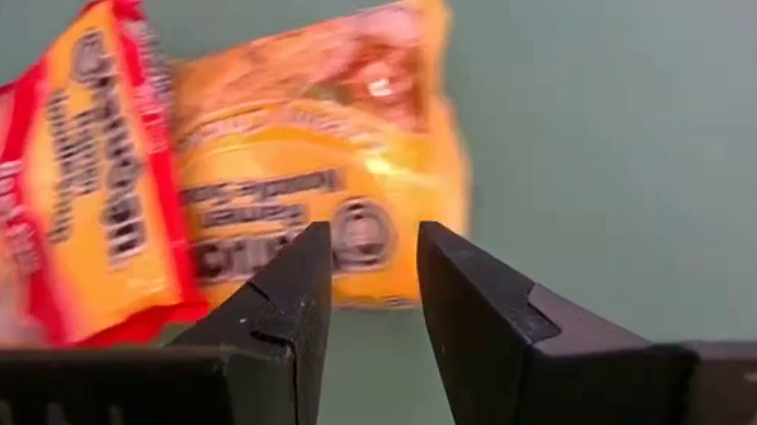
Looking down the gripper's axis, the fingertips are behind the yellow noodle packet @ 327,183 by 57 millimeters.
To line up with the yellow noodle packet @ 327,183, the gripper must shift left.
